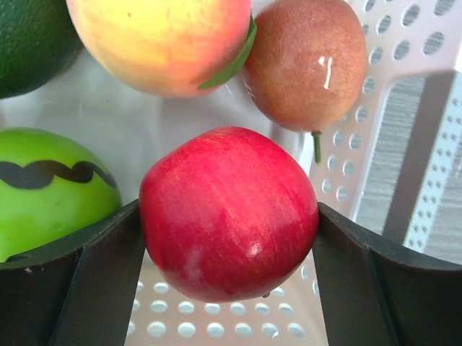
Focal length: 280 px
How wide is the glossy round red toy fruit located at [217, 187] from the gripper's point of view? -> around 7.1cm
